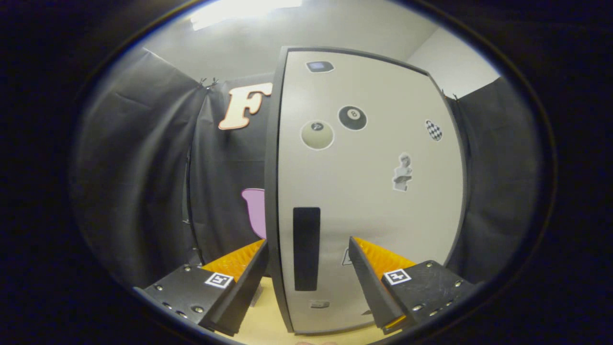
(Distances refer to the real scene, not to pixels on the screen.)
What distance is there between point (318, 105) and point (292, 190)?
0.420 ft

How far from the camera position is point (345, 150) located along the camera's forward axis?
182mm

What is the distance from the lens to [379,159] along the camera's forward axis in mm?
184

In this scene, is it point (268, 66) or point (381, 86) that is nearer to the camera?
point (381, 86)

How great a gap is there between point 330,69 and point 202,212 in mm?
753

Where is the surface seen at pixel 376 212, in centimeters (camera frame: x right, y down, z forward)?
(8.1, 4.7, 17.9)

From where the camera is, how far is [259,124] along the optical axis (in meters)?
0.611

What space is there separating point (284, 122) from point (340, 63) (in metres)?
0.168

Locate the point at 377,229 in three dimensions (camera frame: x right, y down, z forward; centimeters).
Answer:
(8.4, 7.3, 17.8)

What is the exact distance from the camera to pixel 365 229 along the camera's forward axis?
0.177m

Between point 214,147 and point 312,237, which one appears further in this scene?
point 214,147

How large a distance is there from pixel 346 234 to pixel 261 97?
738 millimetres

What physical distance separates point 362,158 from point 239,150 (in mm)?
567

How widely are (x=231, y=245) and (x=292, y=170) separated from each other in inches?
24.48

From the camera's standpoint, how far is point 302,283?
16.4cm

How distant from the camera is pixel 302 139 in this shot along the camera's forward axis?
0.179 m

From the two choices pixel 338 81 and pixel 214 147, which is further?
pixel 214 147

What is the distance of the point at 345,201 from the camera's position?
17.7 cm

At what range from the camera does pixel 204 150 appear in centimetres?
59.7

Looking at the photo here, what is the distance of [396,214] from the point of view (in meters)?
0.181

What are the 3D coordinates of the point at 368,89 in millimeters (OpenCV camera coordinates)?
(87, -156, 191)
